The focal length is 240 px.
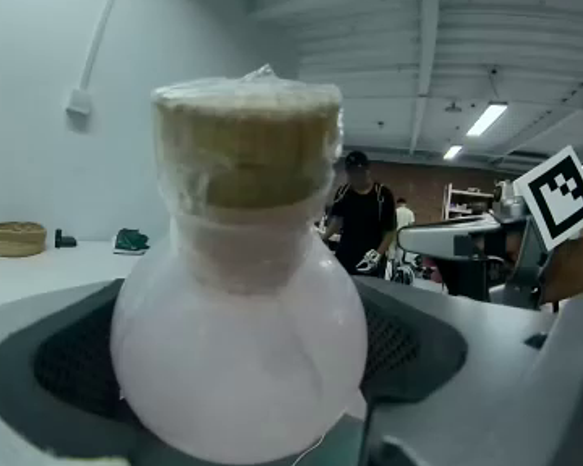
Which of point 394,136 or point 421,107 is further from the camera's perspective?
point 394,136

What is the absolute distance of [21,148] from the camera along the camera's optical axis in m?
0.51

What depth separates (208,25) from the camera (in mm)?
1070

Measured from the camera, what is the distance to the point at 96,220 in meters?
0.89

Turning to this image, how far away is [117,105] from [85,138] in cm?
21.4

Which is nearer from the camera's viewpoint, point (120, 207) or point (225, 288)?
point (225, 288)

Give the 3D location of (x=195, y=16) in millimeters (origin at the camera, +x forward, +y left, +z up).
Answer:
(968, 512, 1229)

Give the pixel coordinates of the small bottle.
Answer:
[238, 337]

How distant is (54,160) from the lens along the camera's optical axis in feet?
2.11

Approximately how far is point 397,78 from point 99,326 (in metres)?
3.30

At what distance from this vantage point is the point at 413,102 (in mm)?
3090

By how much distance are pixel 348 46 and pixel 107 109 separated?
7.517 feet

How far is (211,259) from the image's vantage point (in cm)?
7.0

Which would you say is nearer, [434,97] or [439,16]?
[439,16]

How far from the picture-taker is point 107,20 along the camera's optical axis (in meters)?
0.58

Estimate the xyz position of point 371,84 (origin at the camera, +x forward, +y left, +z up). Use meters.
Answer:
(2.743, -1.106, 1.796)

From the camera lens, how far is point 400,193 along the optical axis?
5555mm

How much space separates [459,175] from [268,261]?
6.47m
